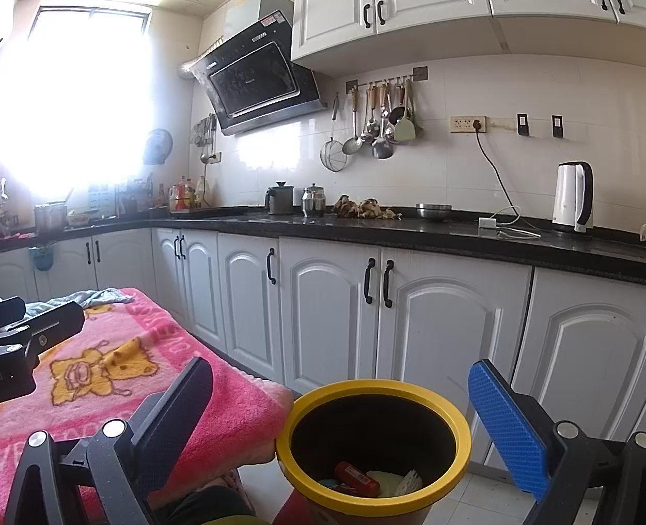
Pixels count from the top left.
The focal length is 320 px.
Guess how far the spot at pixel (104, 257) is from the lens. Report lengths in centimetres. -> 160.1 centimetres
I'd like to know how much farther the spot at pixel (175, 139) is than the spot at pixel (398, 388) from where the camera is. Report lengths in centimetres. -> 186.4 centimetres
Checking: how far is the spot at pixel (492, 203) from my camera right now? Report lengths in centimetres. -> 110.4 centimetres
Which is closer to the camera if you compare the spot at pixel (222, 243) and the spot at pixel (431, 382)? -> The spot at pixel (431, 382)
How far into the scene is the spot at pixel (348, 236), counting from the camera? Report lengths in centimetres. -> 87.4 centimetres
